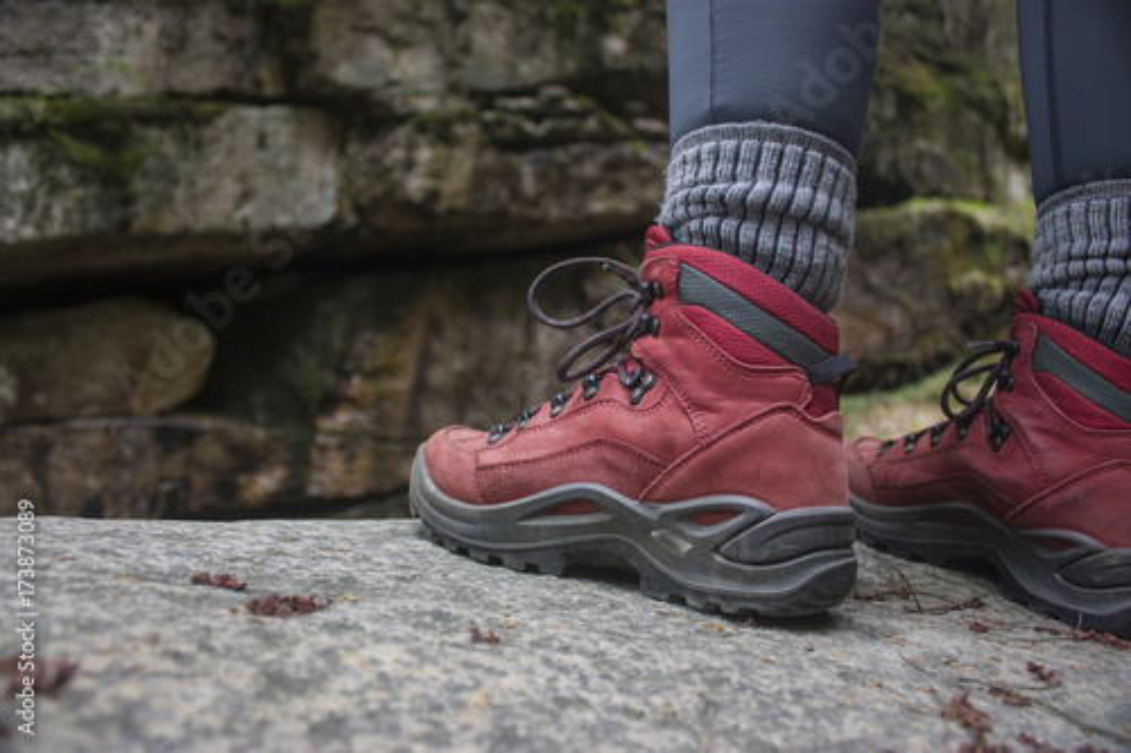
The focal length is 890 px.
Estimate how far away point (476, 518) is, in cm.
62.2
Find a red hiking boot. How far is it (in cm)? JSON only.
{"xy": [672, 451], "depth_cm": 55.2}
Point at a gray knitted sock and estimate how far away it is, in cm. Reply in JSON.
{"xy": [765, 202], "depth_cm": 54.4}
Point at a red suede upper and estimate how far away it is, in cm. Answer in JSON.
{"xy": [679, 417], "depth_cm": 55.0}
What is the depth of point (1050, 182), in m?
0.659
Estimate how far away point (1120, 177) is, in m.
0.614
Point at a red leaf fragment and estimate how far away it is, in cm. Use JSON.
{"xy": [286, 604], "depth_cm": 43.4}
